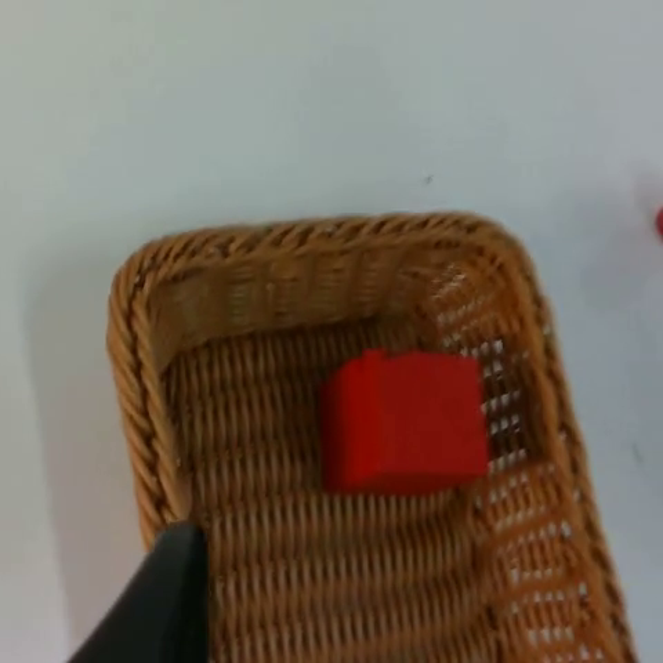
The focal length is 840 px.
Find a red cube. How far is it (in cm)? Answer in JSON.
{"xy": [404, 421], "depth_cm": 32.6}
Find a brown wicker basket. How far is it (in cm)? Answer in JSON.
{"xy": [235, 318], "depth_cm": 36.6}
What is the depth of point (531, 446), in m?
0.36
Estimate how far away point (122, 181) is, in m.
0.40
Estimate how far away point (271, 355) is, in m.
0.38
